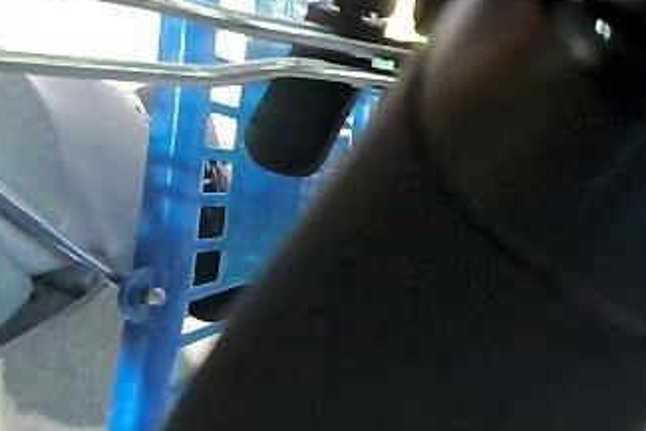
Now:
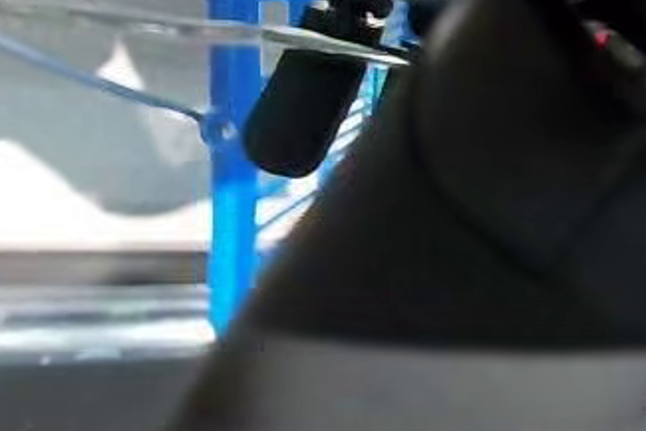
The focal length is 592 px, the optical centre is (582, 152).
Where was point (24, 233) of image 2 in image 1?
out of view
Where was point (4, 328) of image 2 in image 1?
out of view
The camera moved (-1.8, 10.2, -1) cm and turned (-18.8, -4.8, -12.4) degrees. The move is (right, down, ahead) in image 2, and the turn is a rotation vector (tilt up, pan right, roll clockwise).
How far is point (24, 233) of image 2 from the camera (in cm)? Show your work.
Same point in image 1: out of view, so can't triangulate
Depth by eye ≈ 51.9 cm
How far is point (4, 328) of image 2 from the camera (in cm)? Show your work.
Same point in image 1: out of view, so can't triangulate
Depth by eye ≈ 42.8 cm
